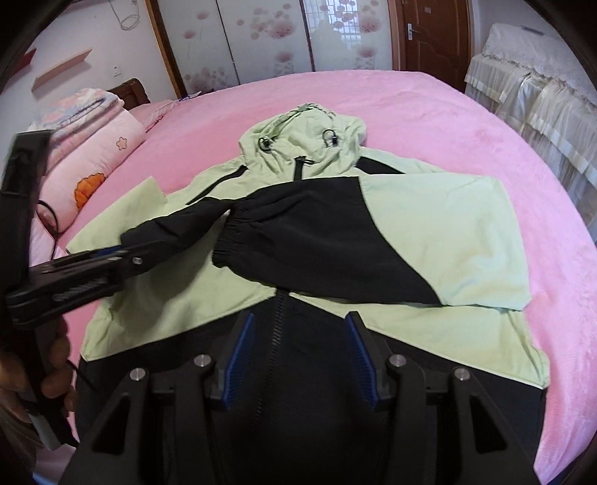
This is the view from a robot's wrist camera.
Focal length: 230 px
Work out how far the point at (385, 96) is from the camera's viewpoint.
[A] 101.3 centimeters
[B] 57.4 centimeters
[B] 57.4 centimeters
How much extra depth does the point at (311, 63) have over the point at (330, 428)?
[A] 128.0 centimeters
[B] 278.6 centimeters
[A] 128.0 centimeters
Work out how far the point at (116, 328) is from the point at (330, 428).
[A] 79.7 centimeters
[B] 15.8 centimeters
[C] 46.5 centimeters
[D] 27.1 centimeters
[D] 27.1 centimeters
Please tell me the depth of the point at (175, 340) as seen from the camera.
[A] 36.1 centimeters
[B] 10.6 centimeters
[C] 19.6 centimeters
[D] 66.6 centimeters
[C] 19.6 centimeters
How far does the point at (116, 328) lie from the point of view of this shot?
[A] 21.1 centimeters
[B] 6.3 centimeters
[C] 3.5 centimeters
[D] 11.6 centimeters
[A] 21.1 centimeters
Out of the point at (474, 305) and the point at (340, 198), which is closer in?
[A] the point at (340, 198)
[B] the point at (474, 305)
[B] the point at (474, 305)
